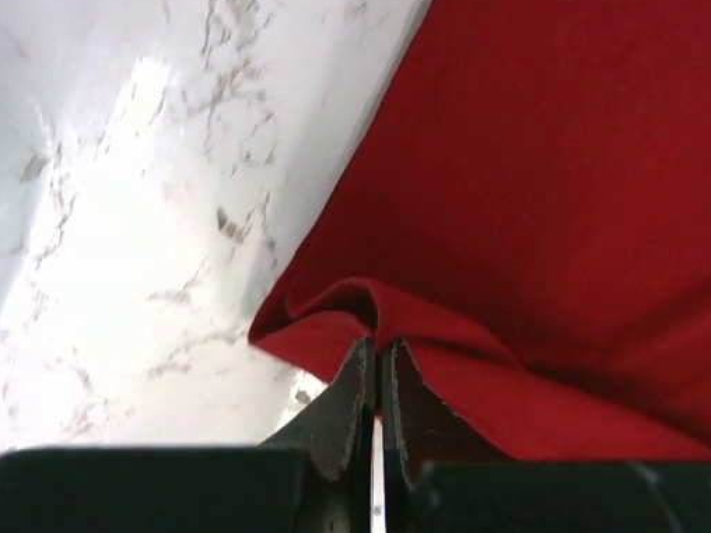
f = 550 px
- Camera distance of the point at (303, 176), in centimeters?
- Somewhere near 22.0 cm.
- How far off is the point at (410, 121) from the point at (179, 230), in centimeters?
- The distance is about 10.0 cm.
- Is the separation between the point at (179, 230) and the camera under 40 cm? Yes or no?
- yes
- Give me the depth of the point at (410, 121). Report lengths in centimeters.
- Close to 21.8 cm.
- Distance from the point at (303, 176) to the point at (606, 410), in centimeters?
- That's roughly 17.6 cm.
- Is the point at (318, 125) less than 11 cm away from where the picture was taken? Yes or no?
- no
